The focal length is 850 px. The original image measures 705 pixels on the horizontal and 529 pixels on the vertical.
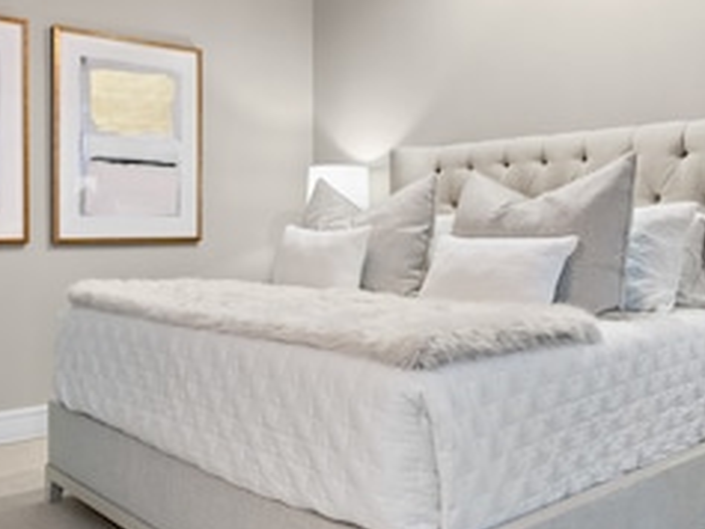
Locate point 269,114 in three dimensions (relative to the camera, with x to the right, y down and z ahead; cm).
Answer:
(-52, -93, 517)

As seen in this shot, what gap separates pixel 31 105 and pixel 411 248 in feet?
6.92

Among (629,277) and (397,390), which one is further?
(629,277)

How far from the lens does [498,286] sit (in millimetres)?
2745

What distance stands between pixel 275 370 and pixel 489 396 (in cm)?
52

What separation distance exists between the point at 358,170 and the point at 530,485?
121 inches

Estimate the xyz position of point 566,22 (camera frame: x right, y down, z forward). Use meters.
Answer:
(1.00, -1.15, 3.96)

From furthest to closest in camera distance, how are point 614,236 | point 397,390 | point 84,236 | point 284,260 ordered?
point 84,236, point 284,260, point 614,236, point 397,390

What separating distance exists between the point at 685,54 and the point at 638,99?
274mm

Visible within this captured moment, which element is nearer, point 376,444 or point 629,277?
point 376,444

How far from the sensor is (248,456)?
2142mm

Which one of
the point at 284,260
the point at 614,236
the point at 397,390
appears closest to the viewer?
the point at 397,390

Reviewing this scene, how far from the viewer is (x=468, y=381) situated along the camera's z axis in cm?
183

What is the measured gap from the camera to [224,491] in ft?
7.34

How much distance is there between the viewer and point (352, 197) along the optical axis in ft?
15.9

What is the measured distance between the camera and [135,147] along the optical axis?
4.52 meters

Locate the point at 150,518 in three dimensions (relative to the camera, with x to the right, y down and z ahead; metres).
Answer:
(-0.61, 0.76, 2.58)

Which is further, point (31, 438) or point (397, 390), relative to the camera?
point (31, 438)

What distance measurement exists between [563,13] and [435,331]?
2.62m

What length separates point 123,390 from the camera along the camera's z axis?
2.71m

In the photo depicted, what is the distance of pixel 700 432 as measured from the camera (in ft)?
8.61

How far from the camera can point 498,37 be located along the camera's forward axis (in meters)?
4.27

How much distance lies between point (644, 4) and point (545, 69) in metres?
0.56
